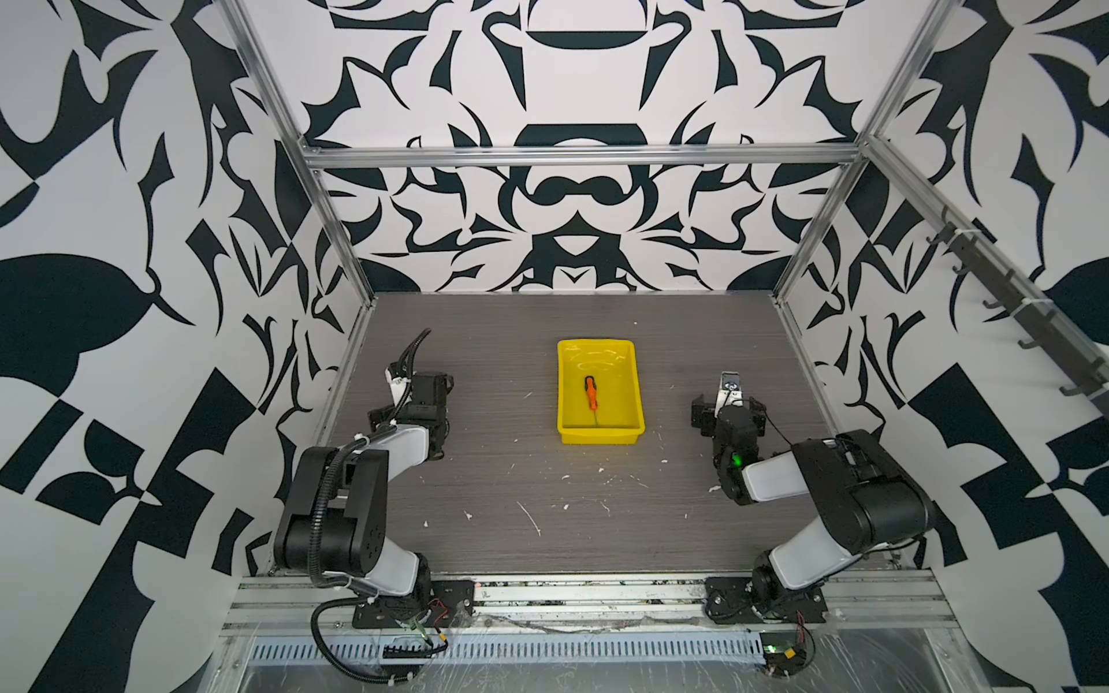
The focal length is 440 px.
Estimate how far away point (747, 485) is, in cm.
69.6
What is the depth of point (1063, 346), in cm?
55.4
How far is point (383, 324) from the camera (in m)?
1.211
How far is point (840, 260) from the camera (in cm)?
104.2
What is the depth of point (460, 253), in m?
1.184
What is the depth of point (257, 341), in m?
0.841
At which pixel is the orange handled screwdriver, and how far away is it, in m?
(590, 381), 1.023 m
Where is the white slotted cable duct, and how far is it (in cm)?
(718, 645), 71.5 cm
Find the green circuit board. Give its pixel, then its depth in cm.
(781, 651), 71.9 cm
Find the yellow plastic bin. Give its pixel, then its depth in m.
(613, 364), 1.081 m
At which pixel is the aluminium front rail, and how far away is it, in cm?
(896, 603), 77.4 cm
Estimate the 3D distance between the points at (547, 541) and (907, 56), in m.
1.122
